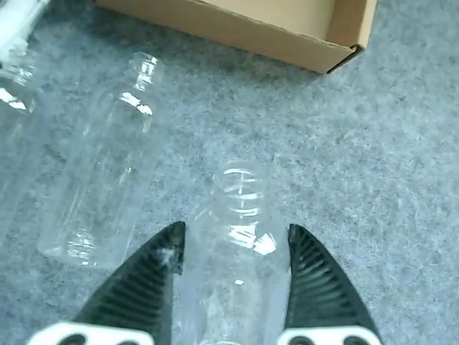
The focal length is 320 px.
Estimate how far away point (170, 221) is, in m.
0.194
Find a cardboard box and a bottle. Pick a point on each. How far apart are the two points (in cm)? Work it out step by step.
Cardboard box: at (257, 31), depth ≈ 17.7 cm
Bottle: at (97, 197), depth ≈ 18.8 cm
Offset across the image ≈ 12.9 cm
Depth offset = 18.8 − 17.7 = 1.1 cm
Distance = √(offset across the image² + depth offset²) = √(12.9² + 1.1²) = 12.9 cm
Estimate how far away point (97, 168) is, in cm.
18.9
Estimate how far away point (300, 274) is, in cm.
9.8
